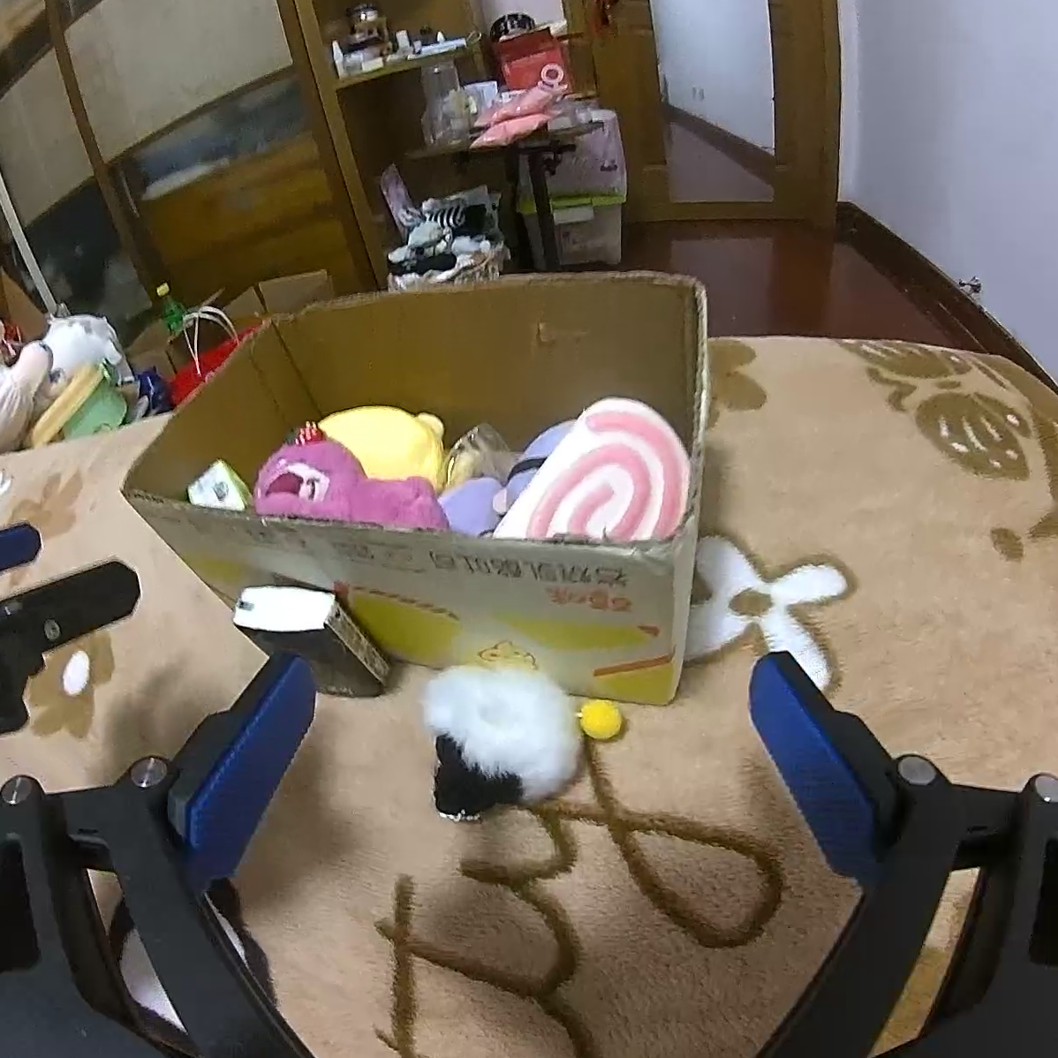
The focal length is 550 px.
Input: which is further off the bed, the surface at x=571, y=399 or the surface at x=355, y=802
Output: the surface at x=571, y=399
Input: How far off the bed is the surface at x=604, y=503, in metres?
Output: ~0.080 m
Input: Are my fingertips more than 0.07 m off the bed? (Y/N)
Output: Y
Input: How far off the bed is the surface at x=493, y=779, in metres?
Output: ~0.023 m
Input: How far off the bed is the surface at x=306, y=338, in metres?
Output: ~0.086 m
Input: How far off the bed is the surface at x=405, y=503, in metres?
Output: ~0.069 m
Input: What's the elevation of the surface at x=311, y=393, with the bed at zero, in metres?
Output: ~0.046 m
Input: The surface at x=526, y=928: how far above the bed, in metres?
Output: ~0.000 m
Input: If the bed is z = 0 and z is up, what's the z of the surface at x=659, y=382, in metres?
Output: ~0.051 m
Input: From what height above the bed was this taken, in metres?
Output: ~0.213 m
